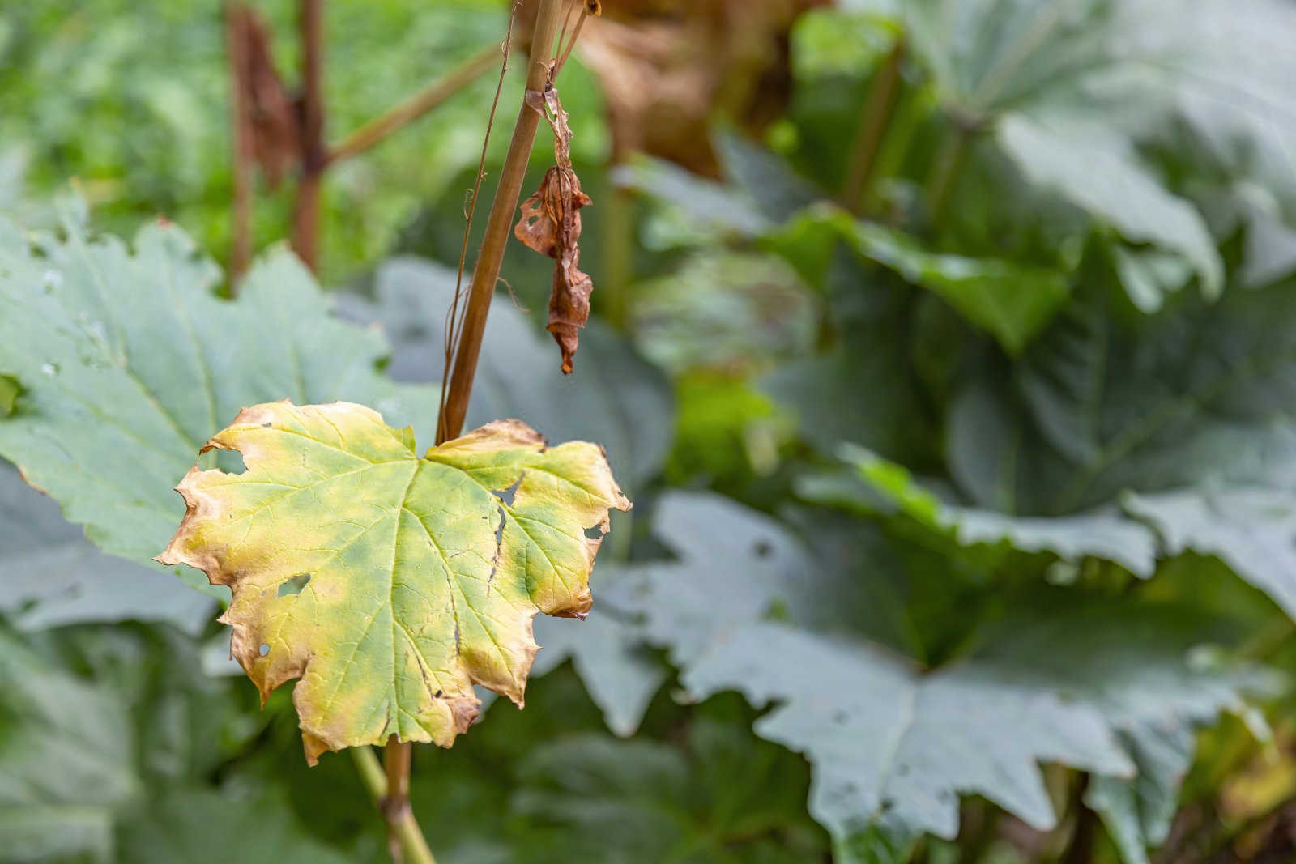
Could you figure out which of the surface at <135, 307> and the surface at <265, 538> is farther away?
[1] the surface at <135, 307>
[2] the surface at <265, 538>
1
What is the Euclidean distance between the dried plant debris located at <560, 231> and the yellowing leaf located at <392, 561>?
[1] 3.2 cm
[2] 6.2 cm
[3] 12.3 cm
3
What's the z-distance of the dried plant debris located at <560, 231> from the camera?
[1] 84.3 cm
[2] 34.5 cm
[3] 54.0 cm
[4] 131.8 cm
3
